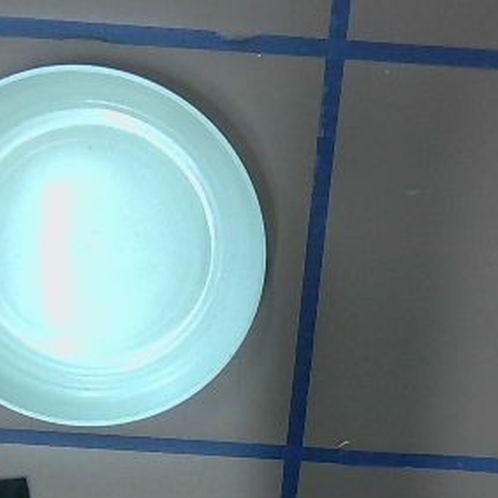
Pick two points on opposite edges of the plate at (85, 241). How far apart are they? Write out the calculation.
Real span ~ 19.7 cm
Edges: (81, 65), (81, 424)
Span in the image = 424 - 65 = 359 px
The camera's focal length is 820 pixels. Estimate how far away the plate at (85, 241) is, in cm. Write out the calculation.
Distance = focal length * real span / span in the image = 820 * 19.7 / 359 = 45.0 cm
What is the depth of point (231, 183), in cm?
43.7
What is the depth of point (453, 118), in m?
0.444
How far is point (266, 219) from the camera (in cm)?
46.0
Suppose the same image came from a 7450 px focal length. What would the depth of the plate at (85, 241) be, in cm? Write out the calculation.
Distance = focal length * real span / span in the image = 7450 * 19.7 / 359 = 408.8 cm
